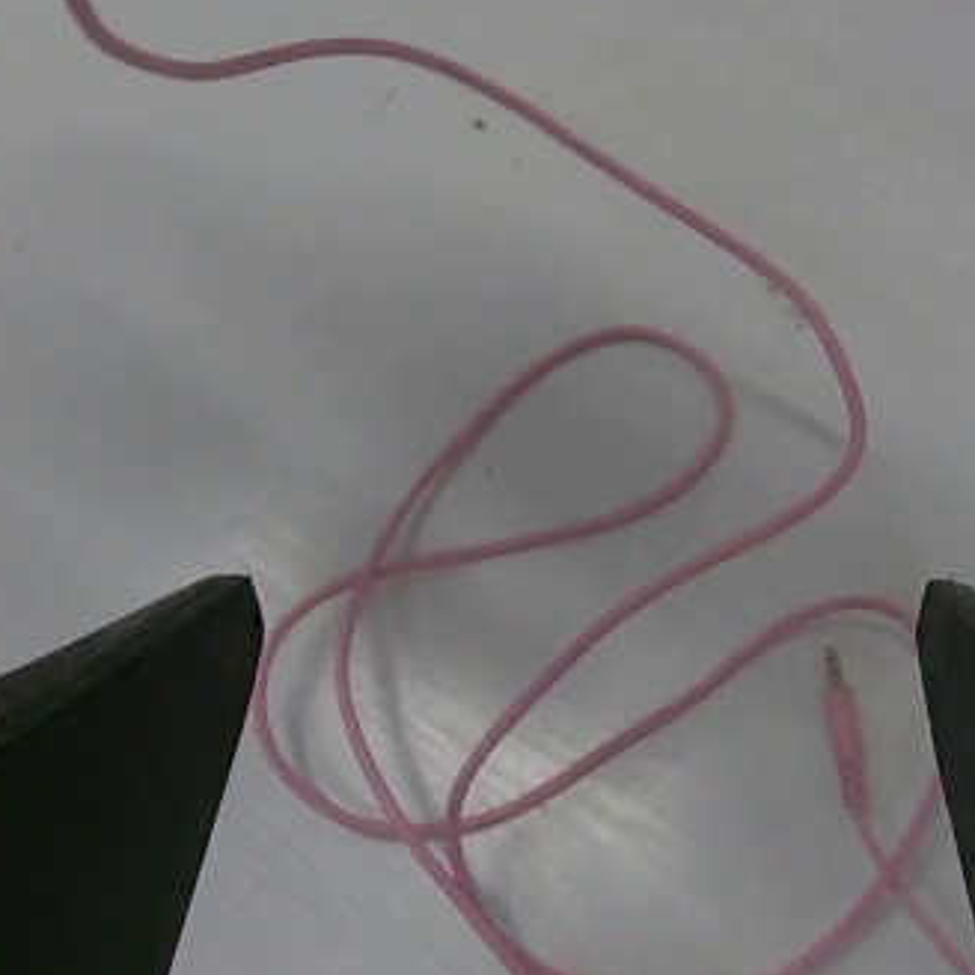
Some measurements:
Input: How much further along its pointing direction must the tool tip go to reach the level of the small pink plug at (839, 717)?
Output: 8.0 cm.
Input: left or right of the jaws: the small pink plug at (839, 717)
Output: Right.
